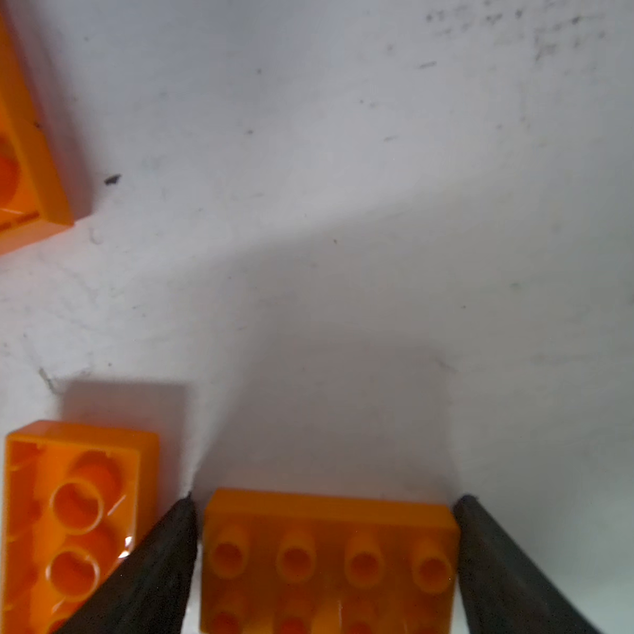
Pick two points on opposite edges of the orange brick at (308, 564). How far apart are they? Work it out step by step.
Real size ≈ 6.0 cm
Endpoints: (203, 561), (454, 569)
Size in pixels = √((454 - 203)² + (569 - 561)²) = 251 px
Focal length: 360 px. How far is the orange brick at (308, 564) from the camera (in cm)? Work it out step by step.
Distance = focal length · real size / size in pixels = 360 · 6.0 / 251 = 8.6 cm
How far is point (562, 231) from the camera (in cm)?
9.2
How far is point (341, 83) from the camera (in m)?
0.09
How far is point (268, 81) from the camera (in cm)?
8.8
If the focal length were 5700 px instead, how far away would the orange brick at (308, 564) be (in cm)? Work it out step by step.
Distance = focal length · real size / size in pixels = 5700 · 6.0 / 251 = 136.3 cm
